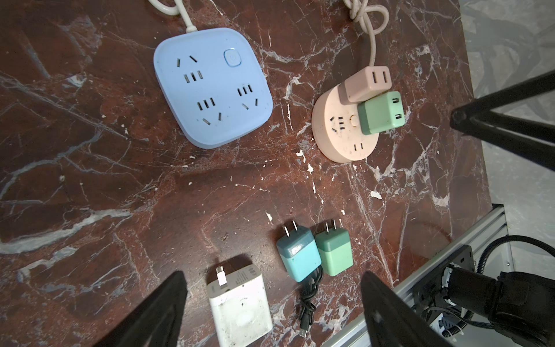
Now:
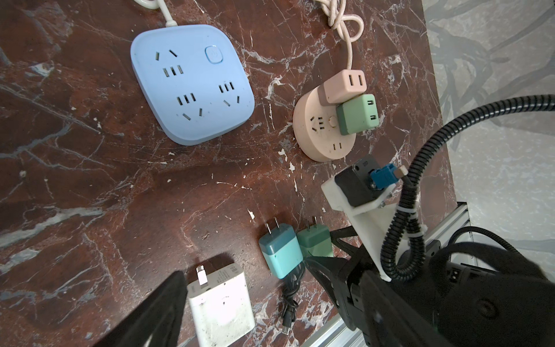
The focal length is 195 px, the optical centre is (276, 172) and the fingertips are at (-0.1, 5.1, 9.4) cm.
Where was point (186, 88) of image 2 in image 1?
[205, 93]
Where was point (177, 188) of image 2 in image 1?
[198, 191]
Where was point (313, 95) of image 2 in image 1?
[333, 94]
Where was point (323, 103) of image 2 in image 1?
[343, 102]
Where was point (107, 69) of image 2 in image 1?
[133, 77]
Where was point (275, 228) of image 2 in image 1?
[292, 231]
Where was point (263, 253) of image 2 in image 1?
[280, 255]
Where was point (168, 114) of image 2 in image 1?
[189, 119]
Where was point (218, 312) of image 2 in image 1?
[237, 312]
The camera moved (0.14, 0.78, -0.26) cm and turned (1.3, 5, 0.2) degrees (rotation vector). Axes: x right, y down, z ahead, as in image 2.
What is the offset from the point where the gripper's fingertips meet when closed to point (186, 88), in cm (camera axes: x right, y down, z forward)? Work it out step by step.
Same point in image 1: (205, 93)
Lens distortion: small
With the camera's turn undone = (205, 93) rotated by (-1.3, -5, -0.2) degrees = (186, 96)
Shift in y = 96 − 88 = 8 px, too small to triangulate
Depth ≈ 18.2 cm
Right of the camera ≈ -8.4 cm
Down from the camera ≈ -7.3 cm
Offset = (right, down, depth) − fingertips = (-8.4, -7.3, 18.2) − (-0.1, 5.1, 9.4) = (-8.3, -12.4, 8.8) cm
Would closing now pinch that exact spot? no
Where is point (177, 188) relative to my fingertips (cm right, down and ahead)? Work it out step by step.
Same point in image 1: (198, 191)
Lens distortion: small
With the camera's turn undone = (198, 191) rotated by (-1.3, -5, -0.2) degrees = (177, 197)
Shift in y = 197 − 188 = 9 px, too small to triangulate
Depth ≈ 20.1 cm
Right of the camera = (x − centre x) × depth ÷ focal length = (177 − 276) × 20.1 ÷ 195 = -10.2 cm
Down from the camera = (y − centre y) × depth ÷ focal length = (188 − 172) × 20.1 ÷ 195 = 1.6 cm
Offset = (right, down, depth) − fingertips = (-10.2, 1.6, 20.1) − (-0.1, 5.1, 9.4) = (-10.1, -3.5, 10.7) cm
Would closing now pinch that exact spot? no
